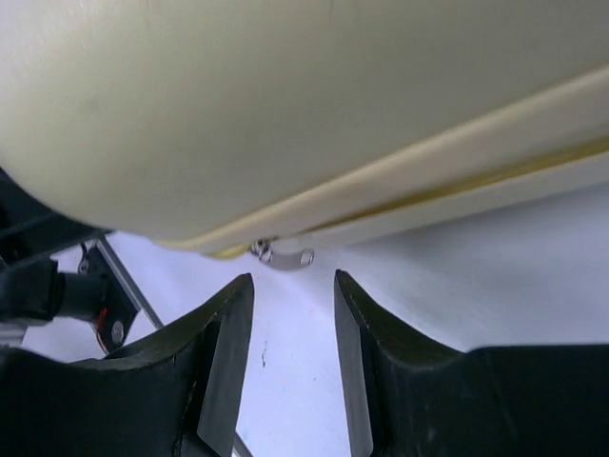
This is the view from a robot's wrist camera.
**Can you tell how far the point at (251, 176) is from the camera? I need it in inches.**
4.4 in

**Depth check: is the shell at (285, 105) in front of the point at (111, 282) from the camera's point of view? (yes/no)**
Yes

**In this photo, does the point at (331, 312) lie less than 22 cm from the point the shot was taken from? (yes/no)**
No

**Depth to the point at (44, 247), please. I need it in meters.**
0.226 m

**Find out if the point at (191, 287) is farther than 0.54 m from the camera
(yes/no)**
No

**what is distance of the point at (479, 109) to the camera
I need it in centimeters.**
8.8 cm

